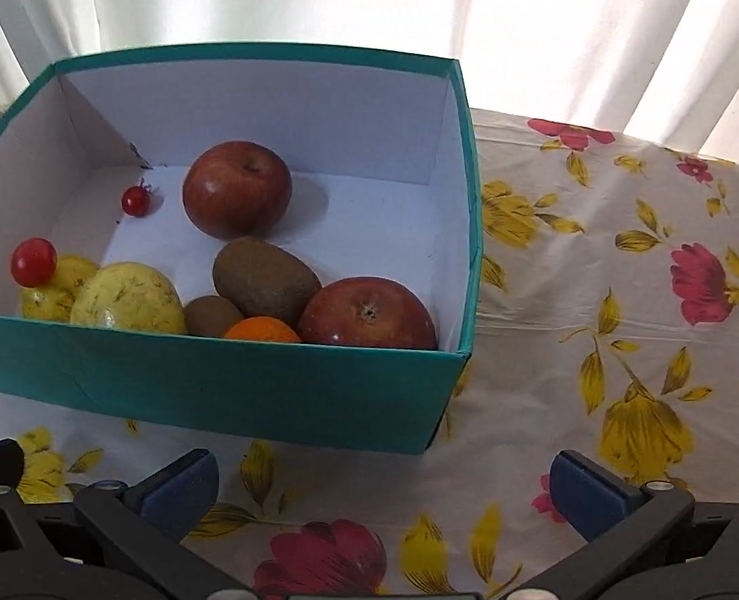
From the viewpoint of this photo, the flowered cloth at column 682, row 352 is 300 mm away.
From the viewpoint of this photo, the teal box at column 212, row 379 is 192 mm away.
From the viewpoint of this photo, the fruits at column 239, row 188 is 290 mm away.
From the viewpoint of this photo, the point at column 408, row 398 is 195 mm away.
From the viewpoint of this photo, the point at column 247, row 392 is 200 mm away.
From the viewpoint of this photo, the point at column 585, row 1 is 324 mm away.
